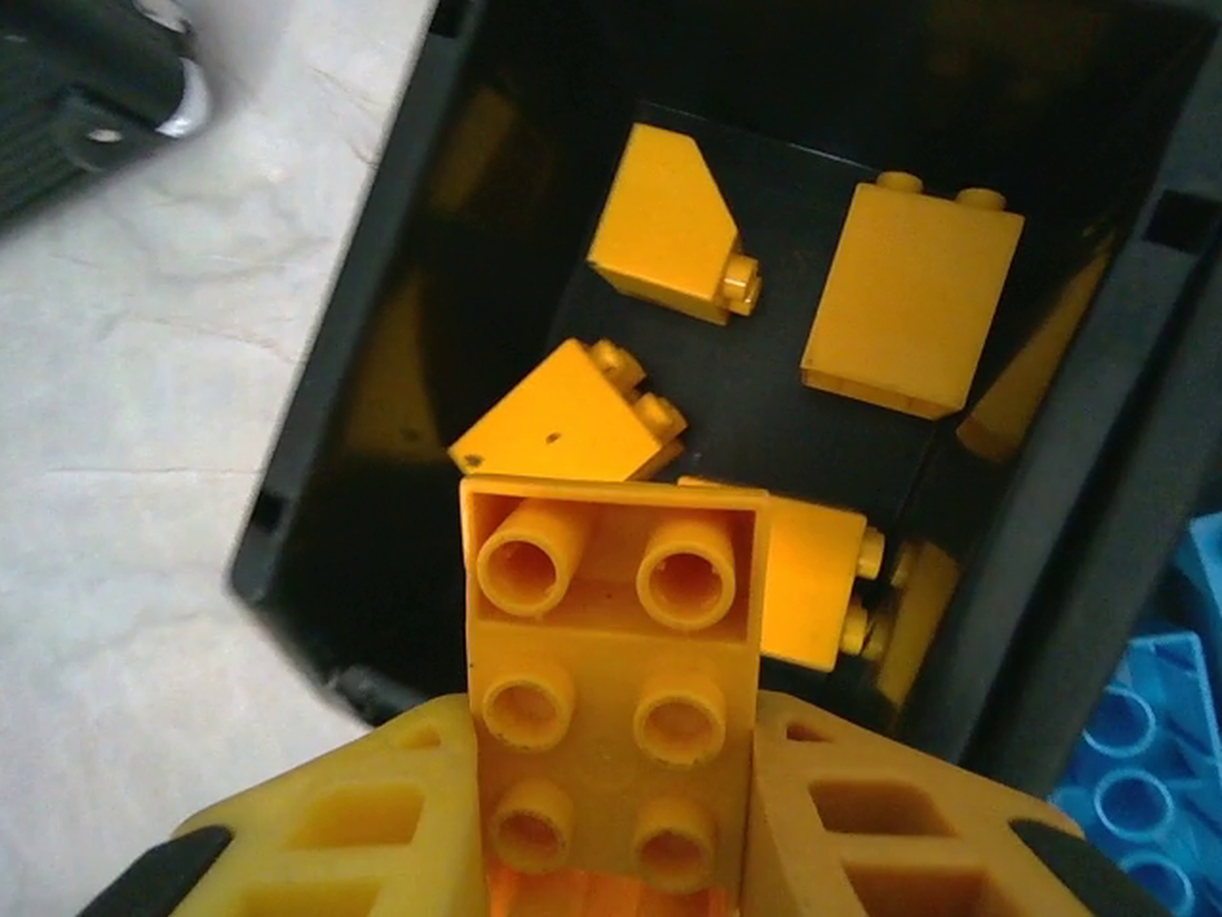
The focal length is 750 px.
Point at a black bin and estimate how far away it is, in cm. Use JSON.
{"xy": [1075, 106], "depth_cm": 12.2}
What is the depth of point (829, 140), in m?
0.172
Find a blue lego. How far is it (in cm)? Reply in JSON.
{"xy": [1138, 788], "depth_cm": 14.5}
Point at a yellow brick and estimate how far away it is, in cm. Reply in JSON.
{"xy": [575, 421], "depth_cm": 16.3}
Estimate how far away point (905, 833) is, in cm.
7.0
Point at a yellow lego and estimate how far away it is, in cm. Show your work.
Location: (663, 247)
Endpoints: (607, 198), (737, 242)
Span in pixels = sqrt((737 - 607)**2 + (242 - 198)**2) = 137 px
Real span ~ 3.0 cm
Depth = focal length * real span / span in pixels = 750 * 3.0 / 137 = 16.4 cm
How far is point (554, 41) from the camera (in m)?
0.144
